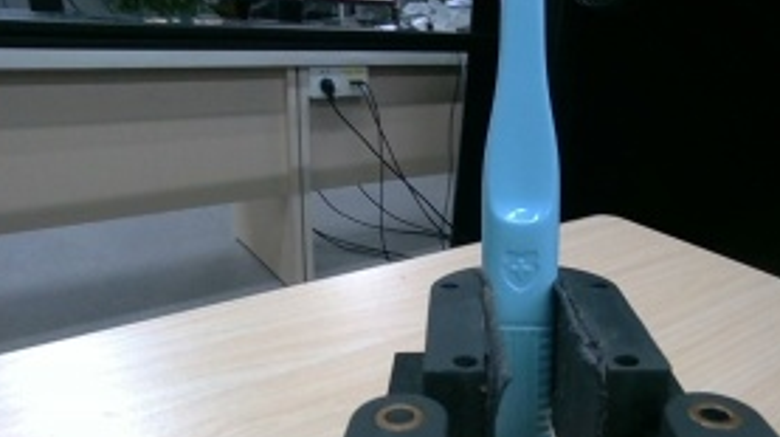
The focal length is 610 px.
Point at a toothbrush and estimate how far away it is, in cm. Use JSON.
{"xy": [519, 241], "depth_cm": 9.1}
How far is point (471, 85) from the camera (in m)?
1.605
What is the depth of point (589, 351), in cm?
8.0
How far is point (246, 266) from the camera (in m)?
2.070
